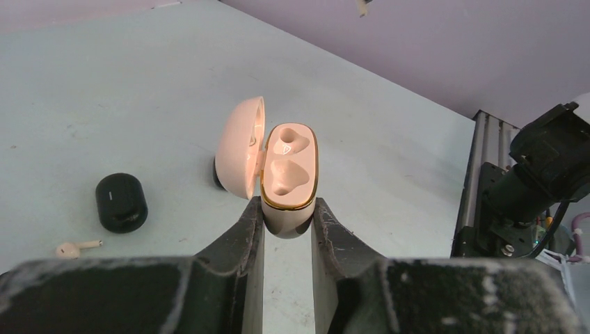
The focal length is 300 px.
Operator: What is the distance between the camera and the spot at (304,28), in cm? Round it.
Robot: 74 cm
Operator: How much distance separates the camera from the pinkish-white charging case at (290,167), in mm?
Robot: 119 mm
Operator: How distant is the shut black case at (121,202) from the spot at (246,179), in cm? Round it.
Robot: 22 cm
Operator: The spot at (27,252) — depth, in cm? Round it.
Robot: 24 cm
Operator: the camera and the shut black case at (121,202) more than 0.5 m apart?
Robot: No
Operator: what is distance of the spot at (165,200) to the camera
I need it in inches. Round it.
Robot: 12 in
